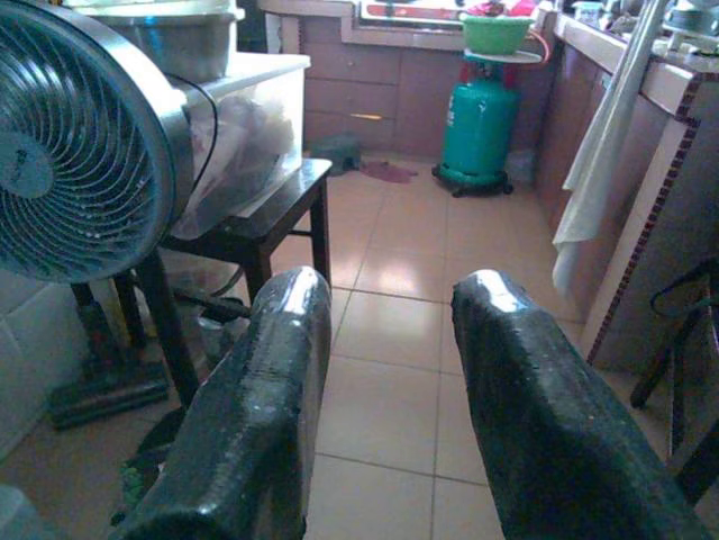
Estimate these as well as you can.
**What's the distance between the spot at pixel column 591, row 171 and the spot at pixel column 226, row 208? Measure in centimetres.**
82.1

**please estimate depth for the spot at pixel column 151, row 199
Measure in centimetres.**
42.1

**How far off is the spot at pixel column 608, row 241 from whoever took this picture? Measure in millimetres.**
1079

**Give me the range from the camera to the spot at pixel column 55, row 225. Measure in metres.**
0.431

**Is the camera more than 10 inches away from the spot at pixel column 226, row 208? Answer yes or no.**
yes

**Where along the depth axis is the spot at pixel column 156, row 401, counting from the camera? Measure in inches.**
38.5

